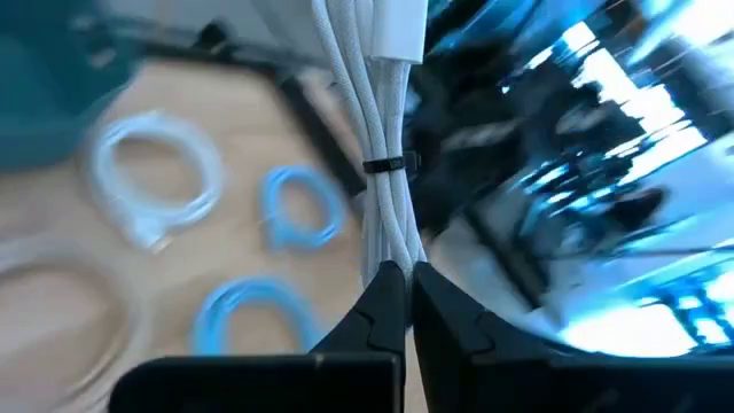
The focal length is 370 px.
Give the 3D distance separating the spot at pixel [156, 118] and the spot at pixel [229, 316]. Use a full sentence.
The actual distance between the spot at pixel [156, 118] and the spot at pixel [229, 316] is close to 250 mm.
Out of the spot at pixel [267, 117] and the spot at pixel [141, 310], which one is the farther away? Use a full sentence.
Of the spot at pixel [267, 117] and the spot at pixel [141, 310], the camera is farther from the spot at pixel [267, 117].
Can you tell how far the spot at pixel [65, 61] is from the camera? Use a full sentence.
The spot at pixel [65, 61] appears at a camera distance of 346 mm.
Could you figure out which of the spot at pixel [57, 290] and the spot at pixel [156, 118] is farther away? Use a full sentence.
Between the spot at pixel [156, 118] and the spot at pixel [57, 290], the one that lies farther from the camera is the spot at pixel [156, 118].
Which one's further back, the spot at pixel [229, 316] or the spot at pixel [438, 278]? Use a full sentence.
Given the spot at pixel [229, 316] and the spot at pixel [438, 278], the farther one from the lens is the spot at pixel [229, 316].
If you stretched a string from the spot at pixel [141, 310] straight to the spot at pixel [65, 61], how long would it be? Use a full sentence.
distance from the spot at pixel [141, 310] to the spot at pixel [65, 61] is roughly 245 mm
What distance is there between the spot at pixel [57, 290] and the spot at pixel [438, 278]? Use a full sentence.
The distance from the spot at pixel [57, 290] to the spot at pixel [438, 278] is 327 mm.
